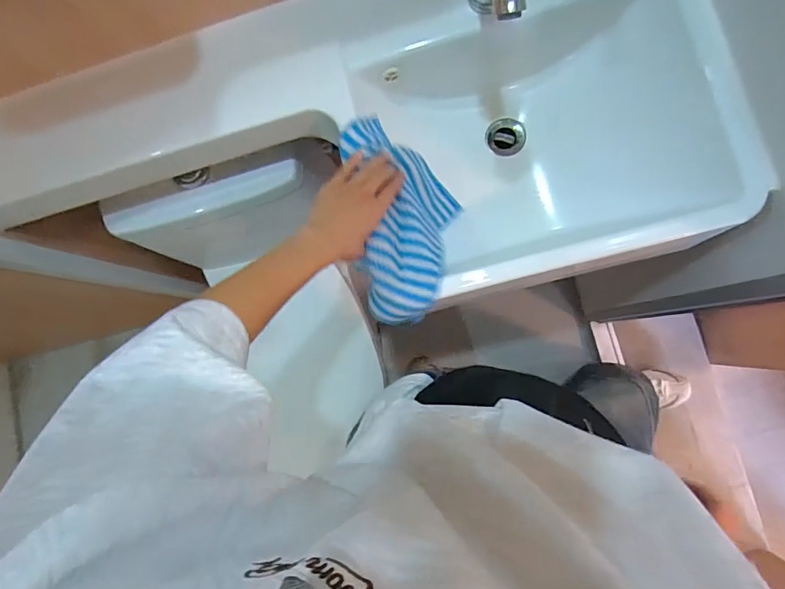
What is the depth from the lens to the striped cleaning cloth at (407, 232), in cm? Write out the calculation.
Opposite edges: (369, 115), (410, 322)
Real size across the view ~ 27.5 cm
Apparent size = sqrt((410 - 369)**2 + (322 - 115)**2) = 211 px
Focal length ~ 460 px
Depth = focal length * real size / apparent size = 460 * 27.5 / 211 = 60.0 cm
